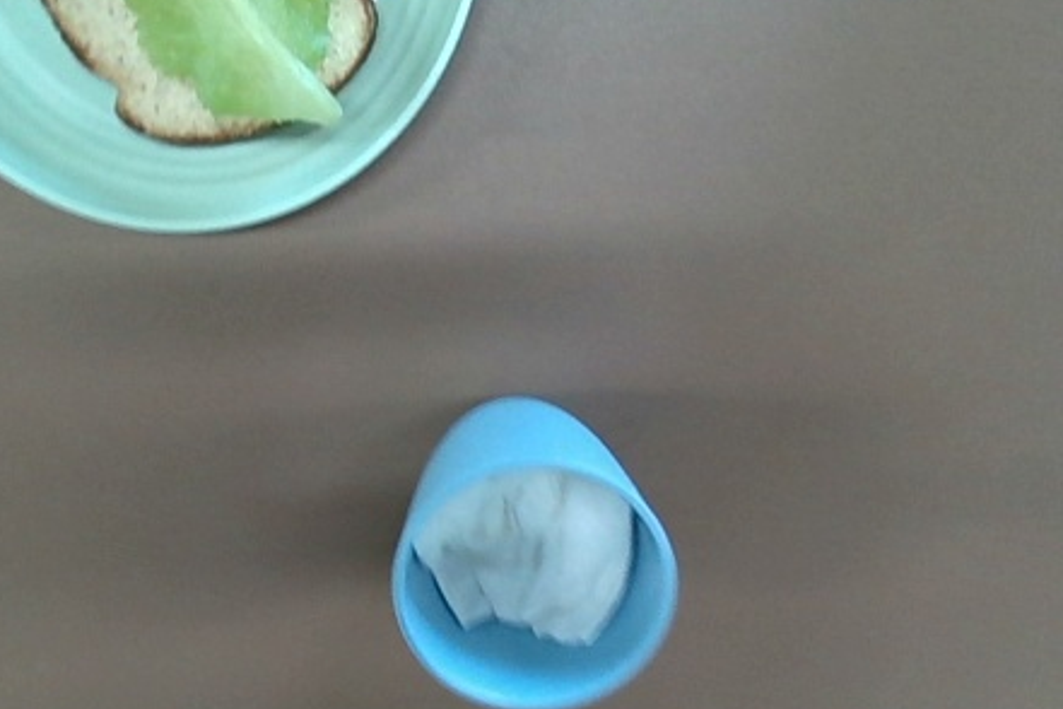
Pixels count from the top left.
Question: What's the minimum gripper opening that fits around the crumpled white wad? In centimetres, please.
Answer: Around 6.8 cm across.

